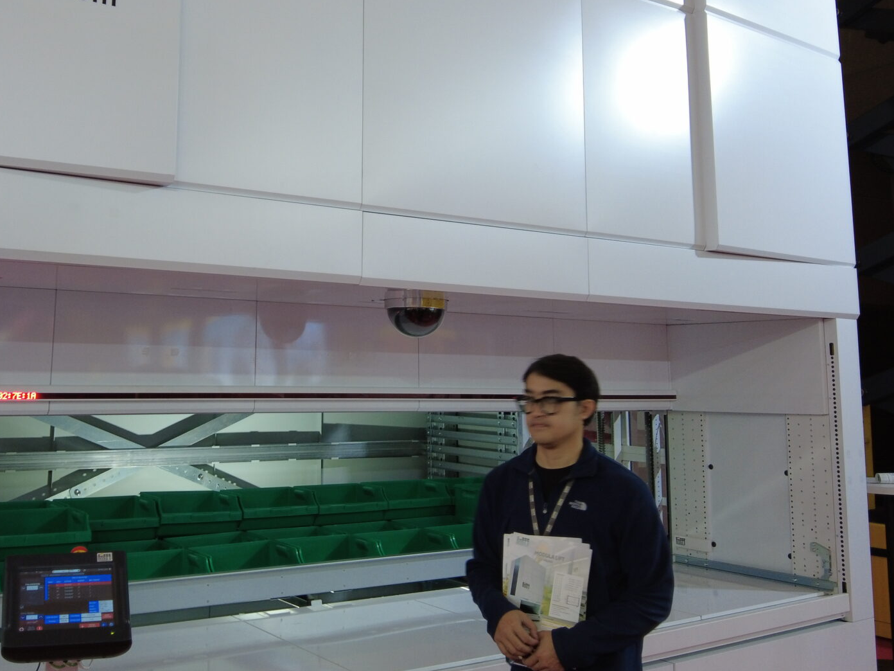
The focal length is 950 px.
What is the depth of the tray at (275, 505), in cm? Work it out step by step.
Edges: (241, 509), (317, 506)
Actual size ≈ 36.5 cm
Apparent size = √((317 - 241)² + (509 - 506)²) = 76 px
Depth = focal length · actual size / apparent size = 950 · 36.5 / 76 = 456.2 cm
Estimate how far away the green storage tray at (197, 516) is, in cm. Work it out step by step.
Edges: (140, 494), (242, 517)
Actual size ≈ 47.9 cm
Apparent size = √((242 - 140)² + (517 - 494)²) = 105 px
Depth = focal length · actual size / apparent size = 950 · 47.9 / 105 = 433.4 cm
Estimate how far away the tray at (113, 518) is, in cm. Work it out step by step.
Edges: (57, 505), (148, 501)
Actual size ≈ 39.9 cm
Apparent size = √((148 - 57)² + (505 - 501)²) = 91 px
Depth = focal length · actual size / apparent size = 950 · 39.9 / 91 = 416.5 cm
